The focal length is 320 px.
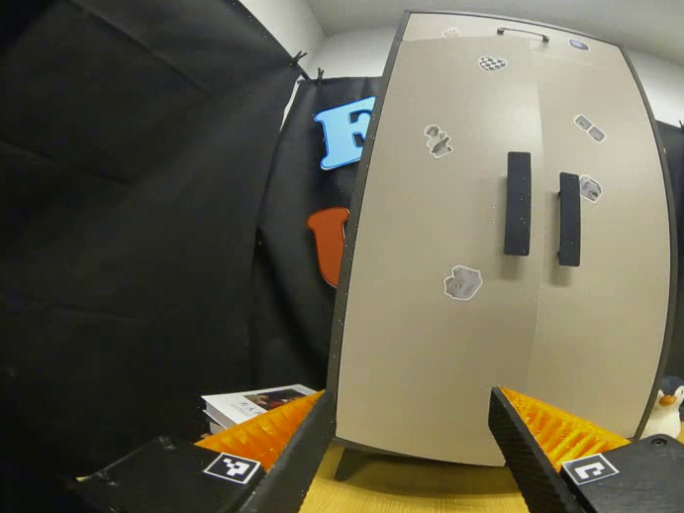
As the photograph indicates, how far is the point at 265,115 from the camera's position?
97.1 cm

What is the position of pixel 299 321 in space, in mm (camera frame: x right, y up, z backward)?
(-130, -213, -910)

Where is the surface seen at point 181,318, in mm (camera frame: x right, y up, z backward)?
(-415, -173, -720)

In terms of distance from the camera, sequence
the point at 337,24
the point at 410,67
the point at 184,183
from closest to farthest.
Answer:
the point at 410,67 < the point at 184,183 < the point at 337,24

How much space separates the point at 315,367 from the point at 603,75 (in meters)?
1.109

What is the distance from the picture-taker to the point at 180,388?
0.687 meters

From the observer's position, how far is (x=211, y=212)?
805 mm

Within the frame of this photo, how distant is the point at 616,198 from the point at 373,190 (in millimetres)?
379

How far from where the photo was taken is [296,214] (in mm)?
966

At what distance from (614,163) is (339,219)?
73.0cm

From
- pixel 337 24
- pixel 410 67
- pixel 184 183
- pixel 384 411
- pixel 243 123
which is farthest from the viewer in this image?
pixel 337 24

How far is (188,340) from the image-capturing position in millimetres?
732

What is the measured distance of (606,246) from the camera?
33.8 cm

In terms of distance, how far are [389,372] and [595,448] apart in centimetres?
36.0

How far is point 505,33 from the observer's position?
0.420 metres

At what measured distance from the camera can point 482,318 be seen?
37.3 cm

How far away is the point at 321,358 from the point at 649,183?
36.76 inches

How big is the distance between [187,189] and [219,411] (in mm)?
579

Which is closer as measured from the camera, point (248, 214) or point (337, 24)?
point (248, 214)

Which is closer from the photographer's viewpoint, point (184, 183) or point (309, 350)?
point (184, 183)

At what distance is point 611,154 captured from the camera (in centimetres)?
34.3

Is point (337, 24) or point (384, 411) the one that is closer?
point (384, 411)

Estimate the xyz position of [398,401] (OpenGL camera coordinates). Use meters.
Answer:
(0.068, -0.230, -0.395)
